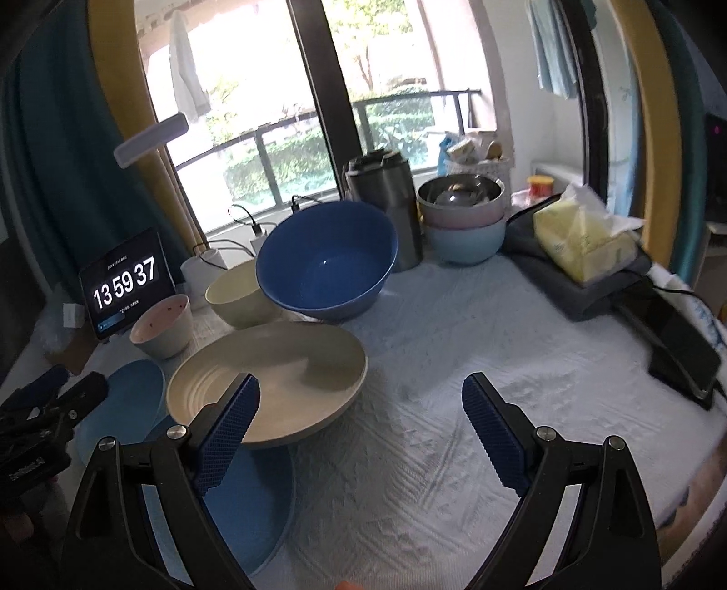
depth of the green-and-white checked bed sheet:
Green-and-white checked bed sheet not visible.
tissue pack position in the image:
(581,236)
the cream plate z-depth:
0.276 m.
